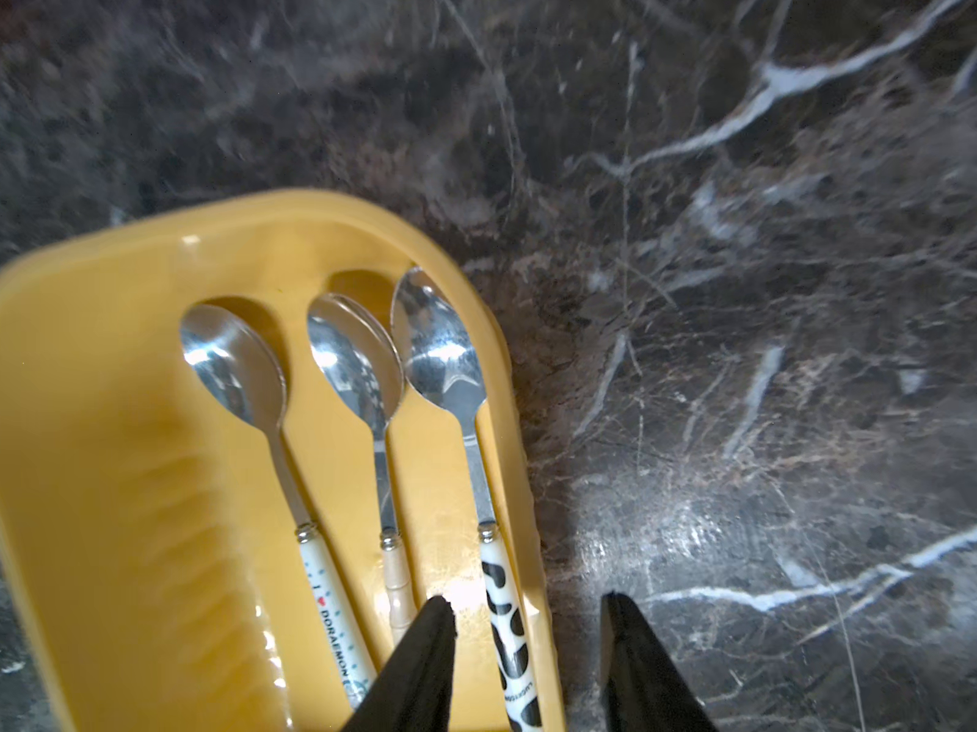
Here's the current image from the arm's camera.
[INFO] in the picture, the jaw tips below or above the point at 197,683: above
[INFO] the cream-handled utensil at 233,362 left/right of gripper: left
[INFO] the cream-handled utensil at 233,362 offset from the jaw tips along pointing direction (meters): 0.079
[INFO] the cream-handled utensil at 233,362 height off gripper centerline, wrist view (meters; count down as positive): -0.022
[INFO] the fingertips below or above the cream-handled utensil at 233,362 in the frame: below
